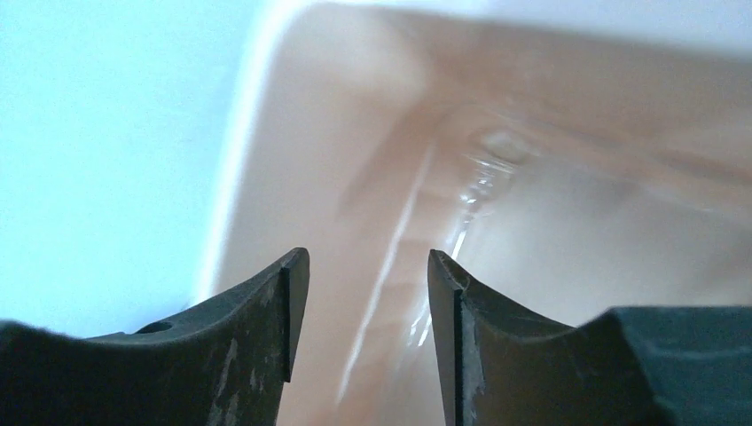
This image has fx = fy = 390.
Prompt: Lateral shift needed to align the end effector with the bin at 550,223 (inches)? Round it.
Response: Right by 4 in.

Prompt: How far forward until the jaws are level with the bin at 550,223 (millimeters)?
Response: 45 mm.

